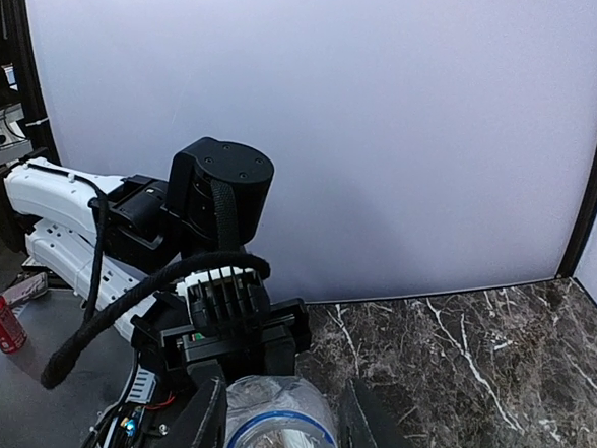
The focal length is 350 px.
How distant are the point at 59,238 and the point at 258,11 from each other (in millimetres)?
388

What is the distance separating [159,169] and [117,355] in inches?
12.31

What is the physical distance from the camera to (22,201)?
31.5 centimetres

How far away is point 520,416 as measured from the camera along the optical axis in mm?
358

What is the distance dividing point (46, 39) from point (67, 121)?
0.145 m

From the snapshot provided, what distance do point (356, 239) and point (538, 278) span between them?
448 mm

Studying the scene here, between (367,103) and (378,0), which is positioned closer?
(378,0)

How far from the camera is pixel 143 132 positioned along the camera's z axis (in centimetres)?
48.1

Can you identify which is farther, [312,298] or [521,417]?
[312,298]

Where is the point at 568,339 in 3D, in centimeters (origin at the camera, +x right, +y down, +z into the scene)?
(45.9, 19.7, 44.6)

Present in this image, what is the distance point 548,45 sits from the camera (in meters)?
0.404

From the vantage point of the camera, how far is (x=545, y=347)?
443 millimetres

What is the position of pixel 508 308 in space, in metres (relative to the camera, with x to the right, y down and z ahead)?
(0.375, 0.151, 0.533)

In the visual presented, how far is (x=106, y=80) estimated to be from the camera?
43.5cm

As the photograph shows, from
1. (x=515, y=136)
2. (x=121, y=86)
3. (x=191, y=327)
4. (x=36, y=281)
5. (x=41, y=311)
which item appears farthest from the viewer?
(x=36, y=281)

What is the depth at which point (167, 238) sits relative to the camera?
0.272 metres

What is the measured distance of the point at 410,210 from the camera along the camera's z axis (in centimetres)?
54.8

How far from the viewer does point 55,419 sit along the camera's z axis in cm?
37.1

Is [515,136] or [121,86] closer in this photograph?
[121,86]

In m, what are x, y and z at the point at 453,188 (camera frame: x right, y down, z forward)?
(0.253, -0.057, 0.528)

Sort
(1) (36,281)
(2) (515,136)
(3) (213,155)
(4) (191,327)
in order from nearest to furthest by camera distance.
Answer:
(4) (191,327)
(3) (213,155)
(2) (515,136)
(1) (36,281)

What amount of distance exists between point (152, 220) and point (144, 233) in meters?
0.014

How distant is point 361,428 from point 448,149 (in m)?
0.501
